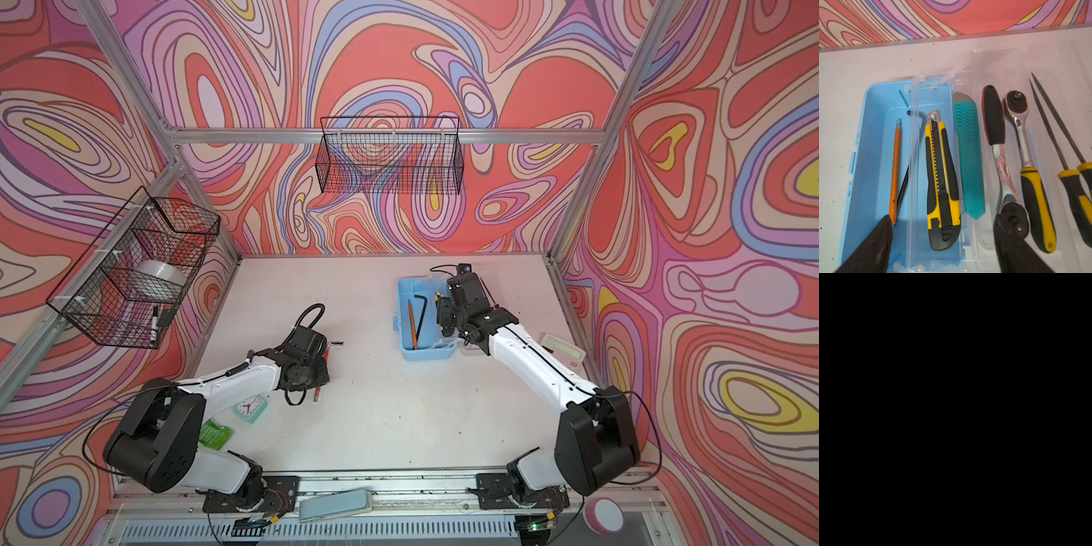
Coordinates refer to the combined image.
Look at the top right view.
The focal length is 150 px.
Compute the lateral displacement of the tool kit case at pixel [871, 141] from the center of the fingertips. Report lengths in metres.
Left: 0.12 meters

How far apart are the fingertips and the orange hex key at pixel [895, 165]? Report lengths in metres.
0.20 meters

Which way is the black hex key at pixel [903, 188], left or right of the gripper jaws?
Left

Is the yellow utility knife at pixel [942, 180] less than 0.051 meters from where the fingers end?
No

How far are you from the teal knife at pixel [968, 154]? Measure from the fingertips. Report lengths in metres.
0.11 meters

